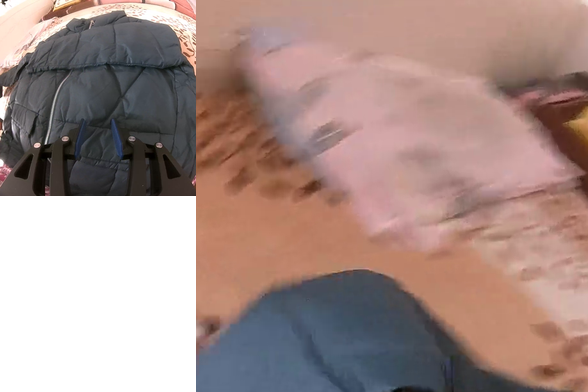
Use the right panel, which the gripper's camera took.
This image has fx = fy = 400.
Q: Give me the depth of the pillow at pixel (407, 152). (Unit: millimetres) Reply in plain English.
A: The distance between the lens and the pillow at pixel (407, 152) is 458 mm.
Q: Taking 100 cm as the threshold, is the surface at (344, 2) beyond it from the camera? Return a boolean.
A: False
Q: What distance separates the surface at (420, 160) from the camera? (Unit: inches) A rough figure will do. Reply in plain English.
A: The surface at (420, 160) lies at roughly 18 in from the camera.
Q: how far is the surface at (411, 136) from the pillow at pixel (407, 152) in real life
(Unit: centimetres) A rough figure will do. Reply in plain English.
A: The Euclidean distance from the pillow at pixel (407, 152) to the surface at (411, 136) measures 5 cm.
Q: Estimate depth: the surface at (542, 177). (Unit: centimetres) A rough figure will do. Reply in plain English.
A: From where the picture was taken, the surface at (542, 177) is about 74 cm away.
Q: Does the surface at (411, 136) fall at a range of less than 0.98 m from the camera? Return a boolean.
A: True
